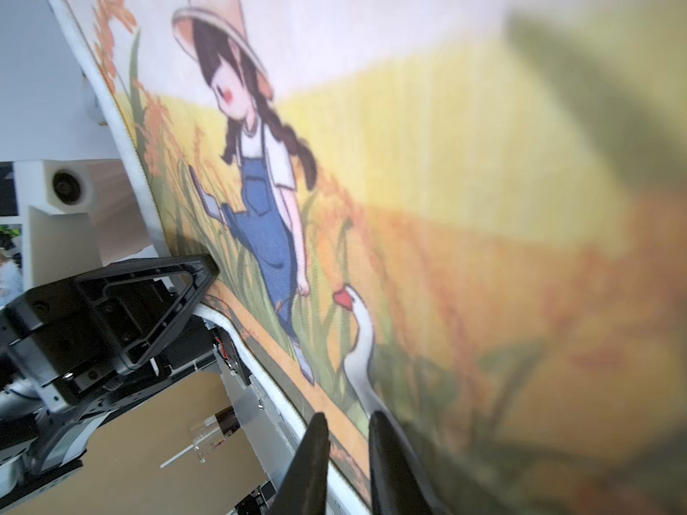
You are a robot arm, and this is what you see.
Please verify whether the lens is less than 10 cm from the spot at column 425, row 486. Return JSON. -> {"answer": true}
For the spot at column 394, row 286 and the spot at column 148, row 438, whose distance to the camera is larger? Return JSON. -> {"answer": "spot at column 148, row 438"}
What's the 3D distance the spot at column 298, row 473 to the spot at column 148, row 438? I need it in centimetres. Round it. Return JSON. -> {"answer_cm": 99}
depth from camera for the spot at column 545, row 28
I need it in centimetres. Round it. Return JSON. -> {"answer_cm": 3}
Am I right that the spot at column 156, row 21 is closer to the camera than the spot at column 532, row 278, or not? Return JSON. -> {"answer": false}
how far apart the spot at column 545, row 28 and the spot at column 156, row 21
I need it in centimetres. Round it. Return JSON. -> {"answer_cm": 12}
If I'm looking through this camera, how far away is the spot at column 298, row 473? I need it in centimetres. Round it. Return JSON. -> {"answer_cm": 7}
